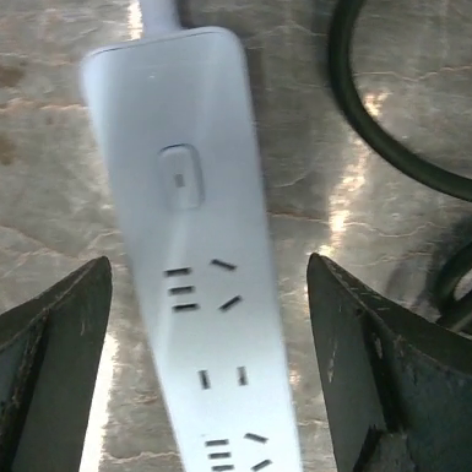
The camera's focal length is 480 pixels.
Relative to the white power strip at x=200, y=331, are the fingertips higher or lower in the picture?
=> The fingertips are higher in the picture.
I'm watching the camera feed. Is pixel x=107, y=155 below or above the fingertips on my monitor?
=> In the image, pixel x=107, y=155 is above the fingertips.
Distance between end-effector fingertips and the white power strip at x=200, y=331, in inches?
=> My estimate: 0.8in.
